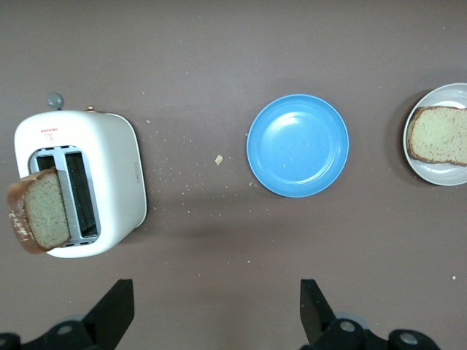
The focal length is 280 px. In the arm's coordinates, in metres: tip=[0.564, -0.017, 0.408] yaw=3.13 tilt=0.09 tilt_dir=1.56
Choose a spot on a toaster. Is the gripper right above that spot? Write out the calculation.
Toaster: pixel (90, 145)
Spot straight below the gripper: (230, 173)
Error right in the image ≈ -0.198 m
Error up in the image ≈ 0.070 m
Image right, in the arm's axes = (cos(yaw), sin(yaw)) = (cos(3.13), sin(3.13)) = (-1.000, 0.012)
Image up, in the arm's axes = (-sin(yaw), cos(yaw)) = (-0.012, -1.000)
Move = error right · image right + error up · image up = -0.198 · (-1.000, 0.012) + 0.070 · (-0.012, -1.000) = (0.197, -0.072) m
Target = tip + move = (0.564, -0.017) + (0.197, -0.072) = (0.761, -0.089) m
Length of the move = √(0.197² + (-0.072)²) = 0.210 m
Lined up (within 0.02 m)? 0.210 ≥ 0.02, so no
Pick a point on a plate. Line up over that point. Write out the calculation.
Plate: pixel (297, 142)
Spot straight below the gripper: (230, 173)
Error right in the image ≈ 0.132 m
Error up in the image ≈ 0.059 m
Image right, in the arm's axes = (cos(yaw), sin(yaw)) = (cos(3.13), sin(3.13)) = (-1.000, 0.012)
Image up, in the arm's axes = (-sin(yaw), cos(yaw)) = (-0.012, -1.000)
Move = error right · image right + error up · image up = 0.132 · (-1.000, 0.012) + 0.059 · (-0.012, -1.000) = (-0.133, -0.057) m
Target = tip + move = (0.564, -0.017) + (-0.133, -0.057) = (0.431, -0.074) m
Length of the move = √((-0.133)² + (-0.057)²) = 0.145 m
Lined up before moving (within 0.02 m)? 0.145 ≥ 0.02, so no
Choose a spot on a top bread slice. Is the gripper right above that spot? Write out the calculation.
Top bread slice: pixel (38, 215)
Spot straight below the gripper: (230, 173)
Error right in the image ≈ -0.247 m
Error up in the image ≈ -0.017 m
Image right, in the arm's axes = (cos(yaw), sin(yaw)) = (cos(3.13), sin(3.13)) = (-1.000, 0.012)
Image up, in the arm's axes = (-sin(yaw), cos(yaw)) = (-0.012, -1.000)
Move = error right · image right + error up · image up = -0.247 · (-1.000, 0.012) + (-0.017) · (-0.012, -1.000) = (0.247, 0.014) m
Target = tip + move = (0.564, -0.017) + (0.247, 0.014) = (0.811, -0.003) m
Length of the move = √(0.247² + 0.014²) = 0.247 m
Lined up (within 0.02 m)? 0.247 ≥ 0.02, so no
